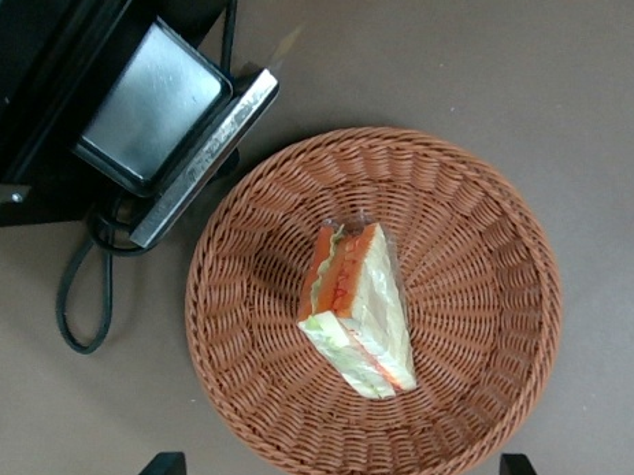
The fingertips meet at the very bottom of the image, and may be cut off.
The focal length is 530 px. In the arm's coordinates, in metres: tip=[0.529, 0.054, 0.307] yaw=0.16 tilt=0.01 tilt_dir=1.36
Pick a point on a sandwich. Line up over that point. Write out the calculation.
Sandwich: pixel (356, 312)
Going straight down, the gripper lands at: (365, 330)
Gap right in the picture: about -0.005 m
Gap up in the picture: about 0.014 m
Picture right, in the arm's axes = (cos(yaw), sin(yaw)) = (cos(0.16), sin(0.16)) = (0.987, 0.159)
Picture up, in the arm's axes = (-sin(yaw), cos(yaw)) = (-0.159, 0.987)
Move = gap right * picture right + gap up * picture up = -0.005 * (0.987, 0.159) + 0.014 * (-0.159, 0.987) = (-0.007, 0.013) m
Target = tip + move = (0.529, 0.054) + (-0.007, 0.013) = (0.522, 0.067) m
Length of the move = sqrt((-0.007)^2 + 0.013^2) = 0.015 m
Lined up before the move (within 0.02 m)? 0.015 < 0.02, so yes
